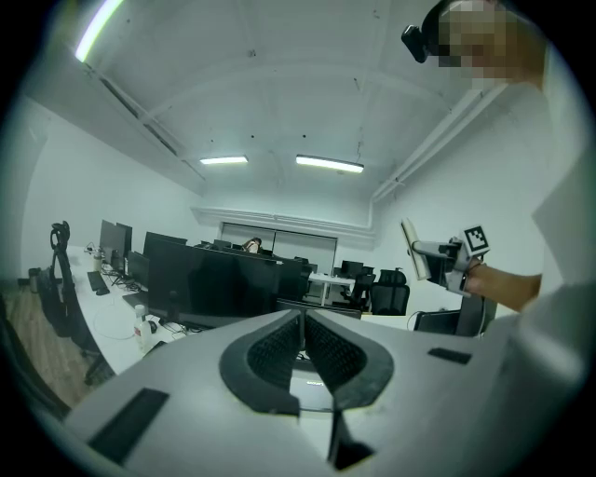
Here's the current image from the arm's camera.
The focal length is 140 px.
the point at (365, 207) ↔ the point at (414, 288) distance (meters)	2.40
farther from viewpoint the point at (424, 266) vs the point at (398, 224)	point at (398, 224)
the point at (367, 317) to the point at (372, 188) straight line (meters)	3.40
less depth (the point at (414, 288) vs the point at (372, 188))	point at (414, 288)
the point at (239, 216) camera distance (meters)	3.78
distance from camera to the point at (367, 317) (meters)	1.15
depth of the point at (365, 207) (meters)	3.54
